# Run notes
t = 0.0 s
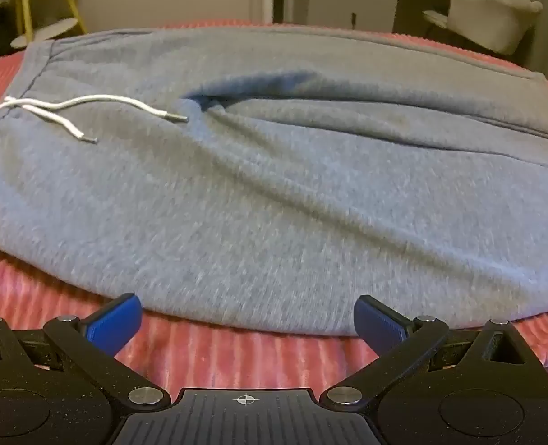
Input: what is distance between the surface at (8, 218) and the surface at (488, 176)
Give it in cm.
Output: 39.4 centimeters.
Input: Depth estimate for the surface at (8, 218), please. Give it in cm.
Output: 17.0 centimeters.
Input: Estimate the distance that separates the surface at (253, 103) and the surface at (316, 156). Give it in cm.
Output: 8.9 centimeters.
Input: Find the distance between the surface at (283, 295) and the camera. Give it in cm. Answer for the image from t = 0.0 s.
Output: 17.9 centimeters.
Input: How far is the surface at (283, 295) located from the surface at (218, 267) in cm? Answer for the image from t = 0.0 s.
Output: 4.0 centimeters.
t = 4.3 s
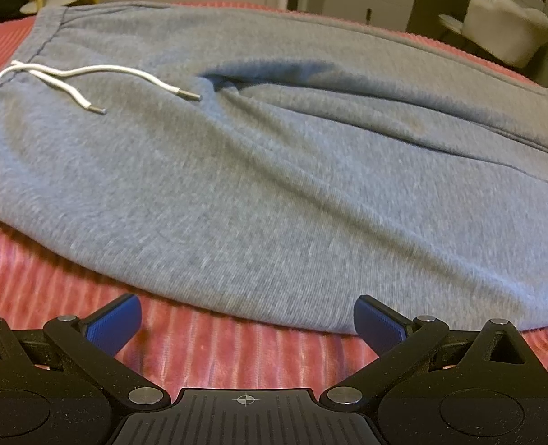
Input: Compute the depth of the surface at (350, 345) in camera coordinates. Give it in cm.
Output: 16.8 centimeters.
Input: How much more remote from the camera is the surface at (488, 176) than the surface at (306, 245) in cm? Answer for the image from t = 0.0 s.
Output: 7.2 centimeters.
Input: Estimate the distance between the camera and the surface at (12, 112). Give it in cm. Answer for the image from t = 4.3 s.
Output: 22.3 centimeters.
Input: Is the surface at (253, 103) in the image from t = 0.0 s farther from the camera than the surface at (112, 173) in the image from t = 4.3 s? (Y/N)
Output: Y.
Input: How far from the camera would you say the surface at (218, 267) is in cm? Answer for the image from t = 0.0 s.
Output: 18.7 centimeters.
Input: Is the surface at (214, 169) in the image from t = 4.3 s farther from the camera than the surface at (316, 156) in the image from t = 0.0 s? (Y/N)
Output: N.
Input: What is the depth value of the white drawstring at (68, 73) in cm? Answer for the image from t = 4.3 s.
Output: 26.8 centimeters.
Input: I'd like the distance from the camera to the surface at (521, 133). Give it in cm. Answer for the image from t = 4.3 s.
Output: 34.5 centimeters.
